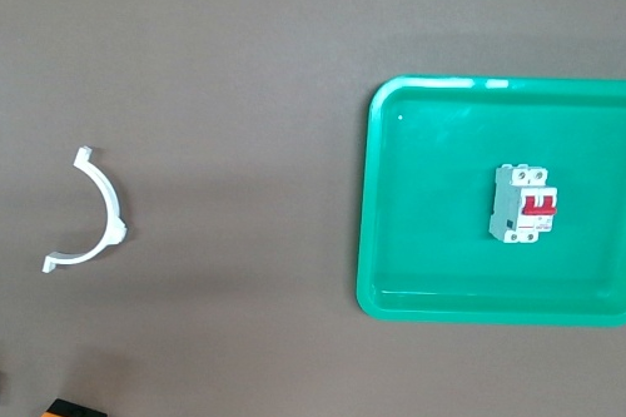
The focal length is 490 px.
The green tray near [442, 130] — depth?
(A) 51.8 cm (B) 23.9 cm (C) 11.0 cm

(A) 51.8 cm

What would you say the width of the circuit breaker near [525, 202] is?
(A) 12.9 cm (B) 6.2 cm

(B) 6.2 cm

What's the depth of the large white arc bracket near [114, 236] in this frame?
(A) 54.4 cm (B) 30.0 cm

(A) 54.4 cm

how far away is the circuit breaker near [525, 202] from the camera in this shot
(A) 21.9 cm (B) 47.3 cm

(B) 47.3 cm

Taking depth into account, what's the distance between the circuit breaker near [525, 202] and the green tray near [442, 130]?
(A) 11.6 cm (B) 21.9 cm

(A) 11.6 cm

